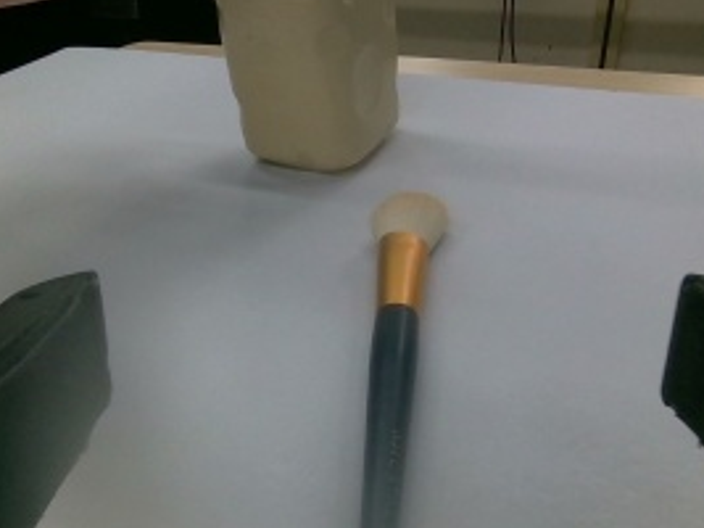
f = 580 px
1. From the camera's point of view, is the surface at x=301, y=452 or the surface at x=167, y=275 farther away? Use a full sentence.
Between the surface at x=167, y=275 and the surface at x=301, y=452, the greater distance from the camera belongs to the surface at x=167, y=275.
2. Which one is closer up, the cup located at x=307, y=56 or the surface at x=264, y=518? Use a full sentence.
Of the cup located at x=307, y=56 and the surface at x=264, y=518, nearest the camera position is the surface at x=264, y=518.
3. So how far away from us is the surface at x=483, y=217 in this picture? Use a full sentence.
The surface at x=483, y=217 has a depth from the camera of 11 inches.
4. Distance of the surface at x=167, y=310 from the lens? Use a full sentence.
The surface at x=167, y=310 has a depth from the camera of 10 inches.
